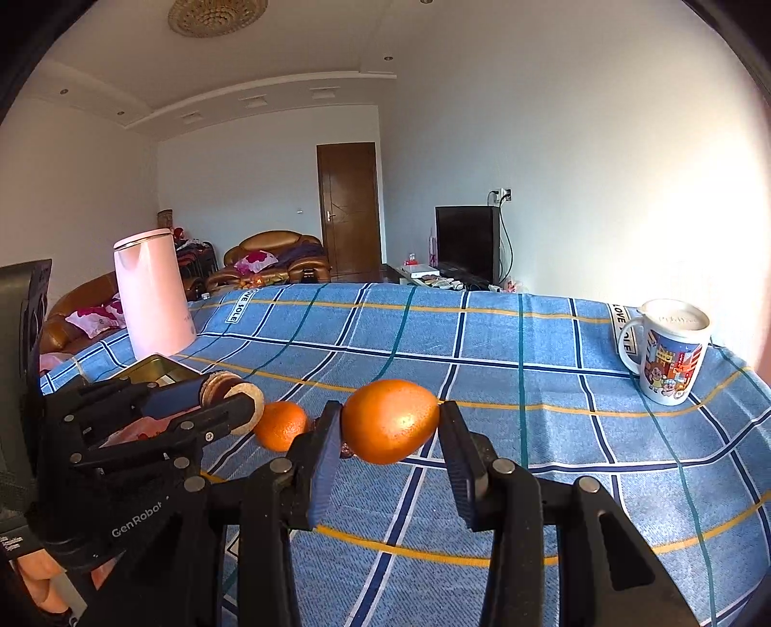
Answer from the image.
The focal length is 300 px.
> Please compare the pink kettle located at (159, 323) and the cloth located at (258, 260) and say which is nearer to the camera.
The pink kettle.
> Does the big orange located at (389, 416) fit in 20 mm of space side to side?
No.
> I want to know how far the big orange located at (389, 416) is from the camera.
10 cm.
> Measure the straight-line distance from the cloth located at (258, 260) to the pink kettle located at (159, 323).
322 cm.
